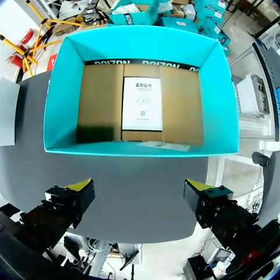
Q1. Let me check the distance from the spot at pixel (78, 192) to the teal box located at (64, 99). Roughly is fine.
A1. It comes to 10 in.

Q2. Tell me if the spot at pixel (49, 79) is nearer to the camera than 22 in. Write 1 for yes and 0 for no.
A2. 1

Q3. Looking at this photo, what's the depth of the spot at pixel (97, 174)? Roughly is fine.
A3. It's about 14 in away.

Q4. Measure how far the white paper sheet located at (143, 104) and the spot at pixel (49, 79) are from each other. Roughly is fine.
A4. ~15 in

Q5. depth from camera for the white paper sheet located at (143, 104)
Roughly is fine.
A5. Maybe 14 in.

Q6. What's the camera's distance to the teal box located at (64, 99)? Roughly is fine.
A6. Around 10 in.

